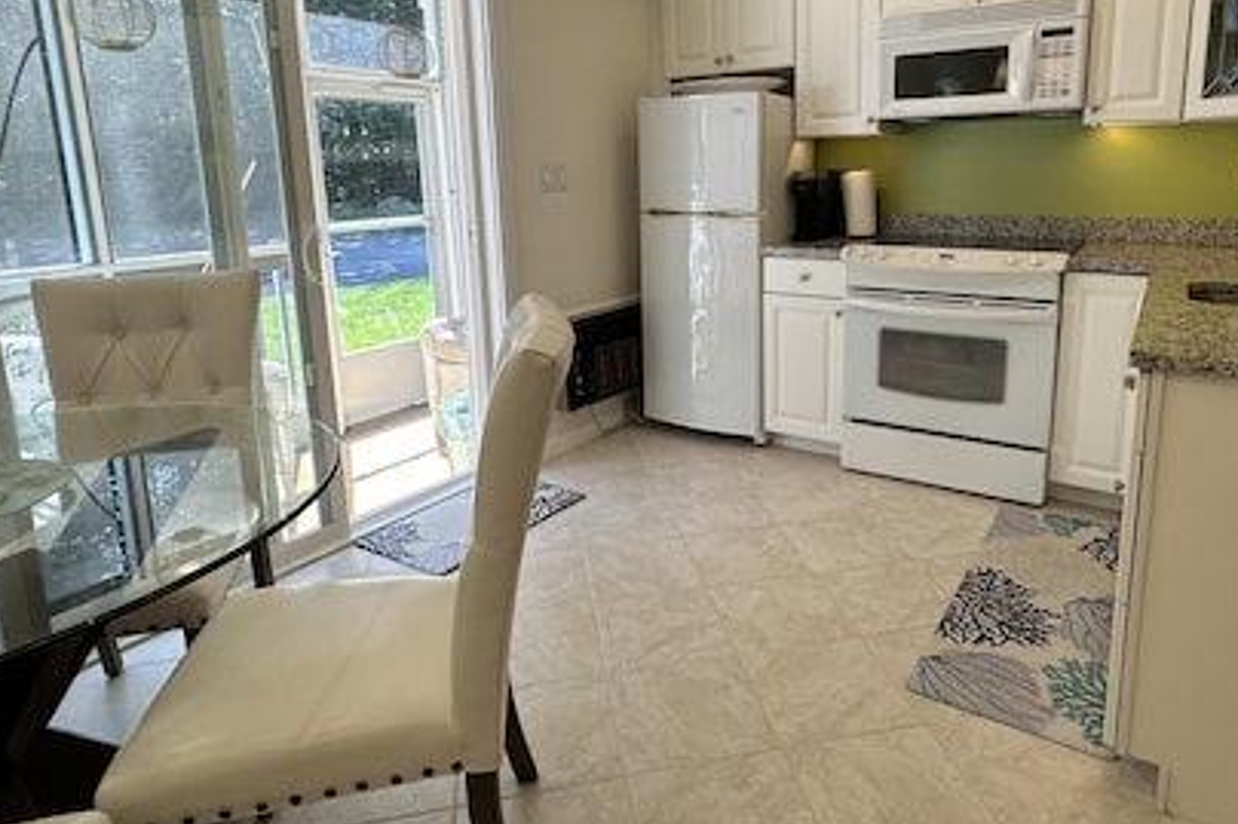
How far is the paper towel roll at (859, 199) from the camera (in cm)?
353.7
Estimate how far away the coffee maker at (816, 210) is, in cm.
350.4
